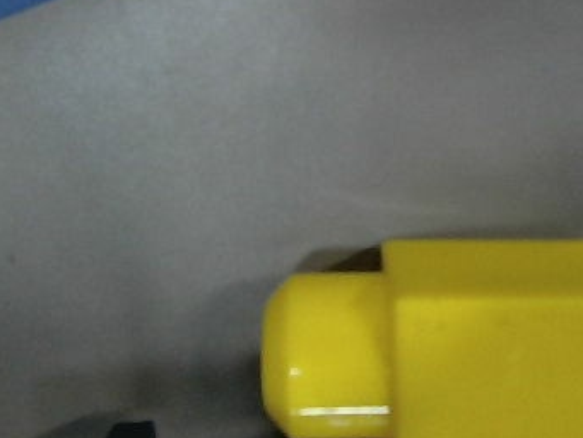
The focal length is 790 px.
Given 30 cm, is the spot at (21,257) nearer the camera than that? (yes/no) Yes.
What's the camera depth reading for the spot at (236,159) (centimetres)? Around 14.4 cm.
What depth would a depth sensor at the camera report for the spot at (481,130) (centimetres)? Around 14.0 cm.
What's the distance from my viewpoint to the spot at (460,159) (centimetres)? Around 14.2 cm.
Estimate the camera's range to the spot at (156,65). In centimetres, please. Around 14.0 cm.
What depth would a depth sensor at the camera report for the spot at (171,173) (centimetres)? Around 14.5 cm.
